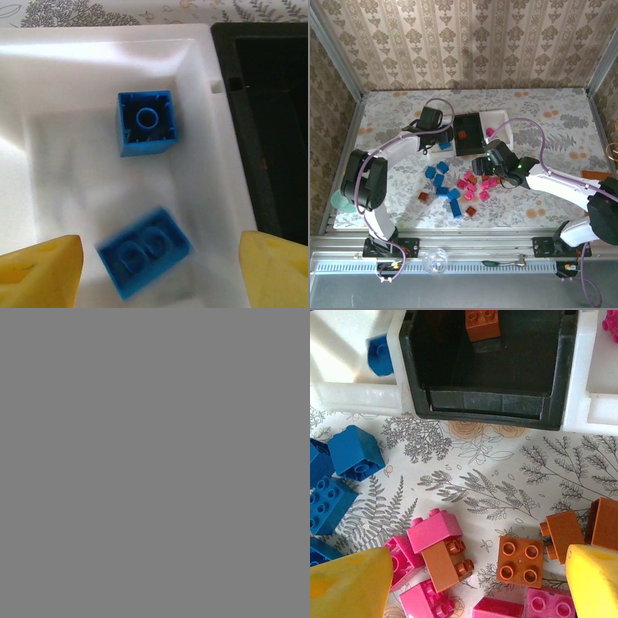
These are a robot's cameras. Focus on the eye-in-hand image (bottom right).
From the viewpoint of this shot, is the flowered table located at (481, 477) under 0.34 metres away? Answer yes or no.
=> yes
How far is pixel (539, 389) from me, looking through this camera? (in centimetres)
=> 21.9 centimetres
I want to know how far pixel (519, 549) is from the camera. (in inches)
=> 7.0 inches
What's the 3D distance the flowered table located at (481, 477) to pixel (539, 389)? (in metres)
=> 0.093 metres
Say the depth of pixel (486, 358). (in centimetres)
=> 24.4 centimetres
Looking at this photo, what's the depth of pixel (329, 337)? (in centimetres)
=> 25.7 centimetres
